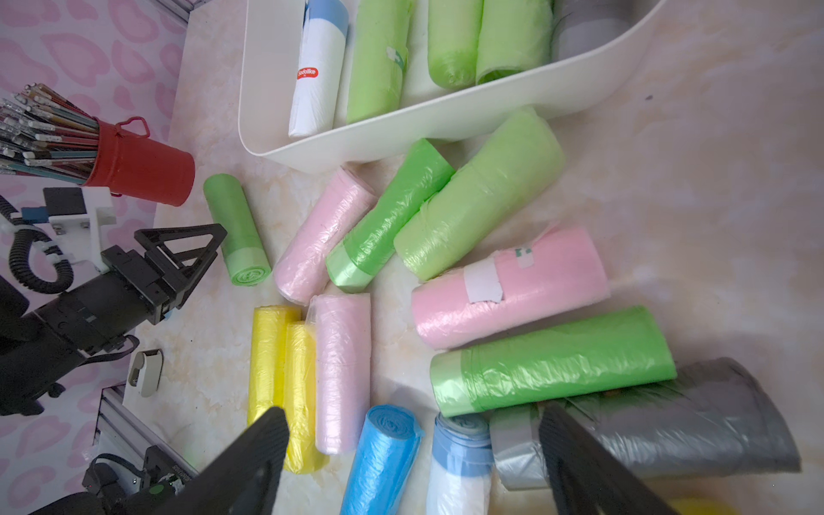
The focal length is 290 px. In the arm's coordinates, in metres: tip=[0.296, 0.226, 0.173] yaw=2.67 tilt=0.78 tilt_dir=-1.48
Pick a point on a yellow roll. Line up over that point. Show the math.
Yellow roll: at (304, 458)
Going straight down, the gripper lands at: (492, 365)
Offset right in the image: about -0.178 m
Offset up in the image: about -0.093 m
Image right, in the arm's axes = (cos(yaw), sin(yaw)) = (cos(2.67), sin(2.67)) = (-0.891, 0.454)
Image up, in the arm's axes = (-sin(yaw), cos(yaw)) = (-0.454, -0.891)
Move = offset right * image right + offset up * image up = -0.178 * (-0.891, 0.454) + (-0.093) * (-0.454, -0.891) = (0.201, 0.002) m
Goal = tip + move = (0.296, 0.226) + (0.201, 0.002) = (0.497, 0.228) m
Distance to move = sqrt(0.201^2 + 0.002^2) = 0.201 m
Lined up before moving (within 0.02 m)? 0.201 >= 0.02, so no
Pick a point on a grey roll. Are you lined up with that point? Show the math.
Grey roll: at (702, 424)
Going straight down, the gripper lands at: (492, 365)
Offset right in the image: about 0.107 m
Offset up in the image: about -0.020 m
Image right, in the arm's axes = (cos(yaw), sin(yaw)) = (cos(2.67), sin(2.67)) = (-0.891, 0.454)
Image up, in the arm's axes = (-sin(yaw), cos(yaw)) = (-0.454, -0.891)
Move = offset right * image right + offset up * image up = 0.107 * (-0.891, 0.454) + (-0.020) * (-0.454, -0.891) = (-0.086, 0.066) m
Goal = tip + move = (0.296, 0.226) + (-0.086, 0.066) = (0.210, 0.292) m
Distance to move = sqrt((-0.086)^2 + 0.066^2) = 0.108 m
Lined up (within 0.02 m)? 0.108 >= 0.02, so no
